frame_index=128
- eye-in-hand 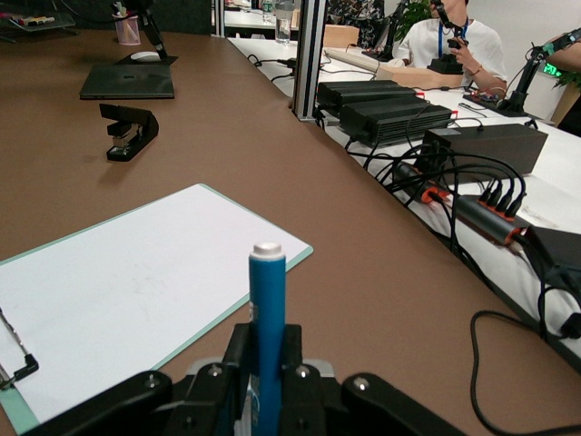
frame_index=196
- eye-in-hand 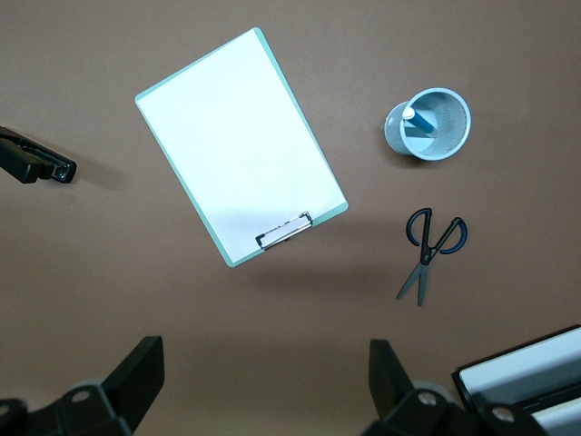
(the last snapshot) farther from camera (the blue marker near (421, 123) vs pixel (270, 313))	Pixel (270, 313)
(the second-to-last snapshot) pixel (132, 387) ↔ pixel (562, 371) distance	37.4 cm
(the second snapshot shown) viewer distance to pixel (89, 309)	60.8 cm
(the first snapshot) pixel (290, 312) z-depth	34.8 cm
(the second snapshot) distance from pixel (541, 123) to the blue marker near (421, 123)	21.8 cm
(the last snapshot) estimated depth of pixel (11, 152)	48.8 cm
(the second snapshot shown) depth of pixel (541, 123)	53.2 cm
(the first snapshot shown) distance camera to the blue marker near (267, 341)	14.8 cm
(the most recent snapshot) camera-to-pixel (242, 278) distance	58.9 cm
